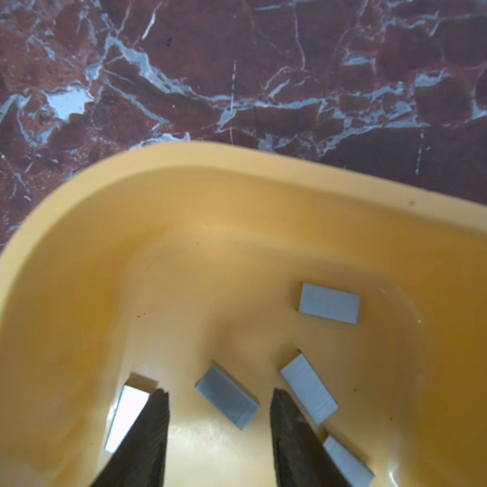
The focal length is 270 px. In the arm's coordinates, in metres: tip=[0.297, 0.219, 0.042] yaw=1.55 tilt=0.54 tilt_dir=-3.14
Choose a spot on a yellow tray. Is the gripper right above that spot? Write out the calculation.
Yellow tray: pixel (217, 235)
Going straight down, the gripper lands at: (214, 373)
Error right in the picture ~ 0.001 m
Error up in the picture ~ 0.056 m
Picture right, in the arm's axes = (cos(yaw), sin(yaw)) = (cos(1.55), sin(1.55)) = (0.021, 1.000)
Picture up, in the arm's axes = (-sin(yaw), cos(yaw)) = (-1.000, 0.021)
Move = error right * picture right + error up * picture up = 0.001 * (0.021, 1.000) + 0.056 * (-1.000, 0.021) = (-0.056, 0.002) m
New position = tip + move = (0.297, 0.219) + (-0.056, 0.002) = (0.241, 0.221) m
Length of the move = sqrt((-0.056)**2 + 0.002**2) = 0.056 m
Lined up (within 0.02 m)? 0.056 >= 0.02, so no
